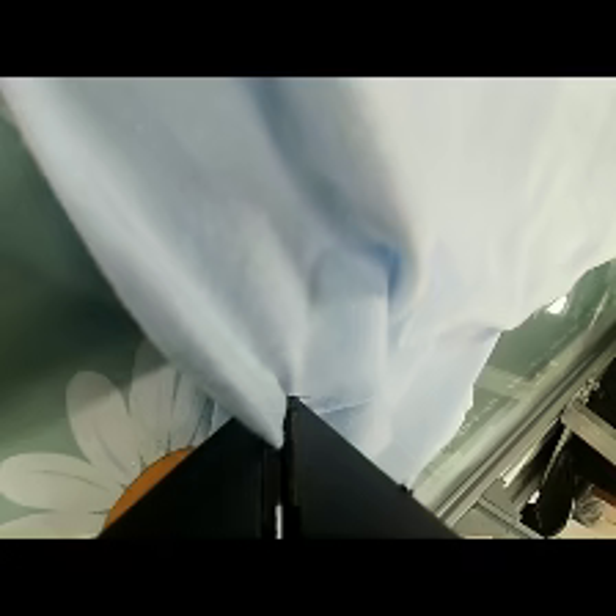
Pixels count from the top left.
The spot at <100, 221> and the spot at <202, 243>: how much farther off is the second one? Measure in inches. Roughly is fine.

1 in

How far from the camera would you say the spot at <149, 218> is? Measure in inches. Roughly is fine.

5 in

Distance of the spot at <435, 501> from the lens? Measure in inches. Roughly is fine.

17 in

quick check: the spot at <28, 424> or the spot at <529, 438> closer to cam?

the spot at <28, 424>

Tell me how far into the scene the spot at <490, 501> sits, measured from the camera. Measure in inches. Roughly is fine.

18 in

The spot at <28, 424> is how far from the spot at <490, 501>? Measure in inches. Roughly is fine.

15 in

